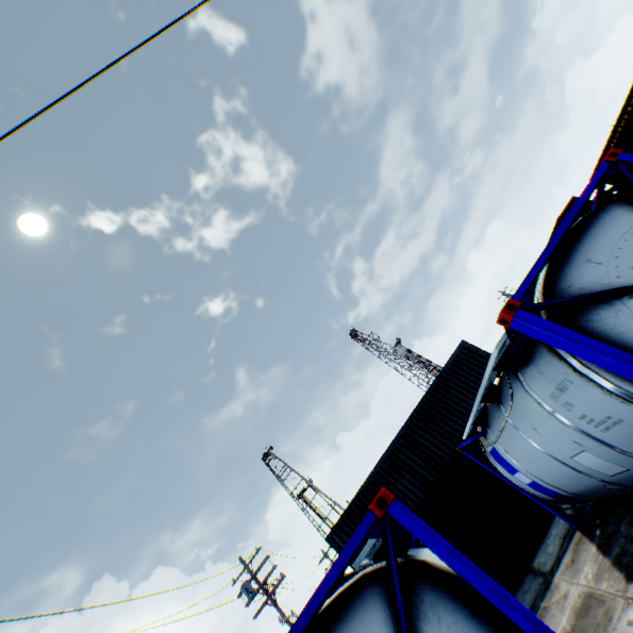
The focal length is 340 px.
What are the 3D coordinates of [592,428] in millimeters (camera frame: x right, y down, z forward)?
(3470, 1412, 4188)

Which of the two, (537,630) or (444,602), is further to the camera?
(444,602)

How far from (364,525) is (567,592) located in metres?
6.87

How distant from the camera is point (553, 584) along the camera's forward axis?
7353mm

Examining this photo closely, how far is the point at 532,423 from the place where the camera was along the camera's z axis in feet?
17.4

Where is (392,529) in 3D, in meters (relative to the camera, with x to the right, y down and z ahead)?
(0.67, 1.87, 2.92)

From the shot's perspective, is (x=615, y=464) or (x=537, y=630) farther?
(x=615, y=464)

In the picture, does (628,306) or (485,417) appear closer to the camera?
(628,306)

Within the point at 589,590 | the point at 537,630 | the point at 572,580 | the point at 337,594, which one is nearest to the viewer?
the point at 537,630

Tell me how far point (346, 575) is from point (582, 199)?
509cm

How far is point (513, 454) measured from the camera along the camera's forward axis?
6846mm

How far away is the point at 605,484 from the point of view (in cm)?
534

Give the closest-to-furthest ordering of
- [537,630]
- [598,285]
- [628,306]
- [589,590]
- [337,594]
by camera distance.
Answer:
[537,630] < [337,594] < [628,306] < [598,285] < [589,590]

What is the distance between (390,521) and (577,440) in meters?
3.44

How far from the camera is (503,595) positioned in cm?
247

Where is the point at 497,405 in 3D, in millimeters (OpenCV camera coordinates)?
(3478, 1725, 6416)

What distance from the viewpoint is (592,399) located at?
149 inches

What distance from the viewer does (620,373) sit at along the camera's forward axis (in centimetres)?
317

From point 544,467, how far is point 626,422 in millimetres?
3058

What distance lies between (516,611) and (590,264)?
11.5ft

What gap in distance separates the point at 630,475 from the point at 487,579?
12.1ft

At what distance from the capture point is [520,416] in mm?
5547

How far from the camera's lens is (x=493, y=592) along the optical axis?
2.49 meters
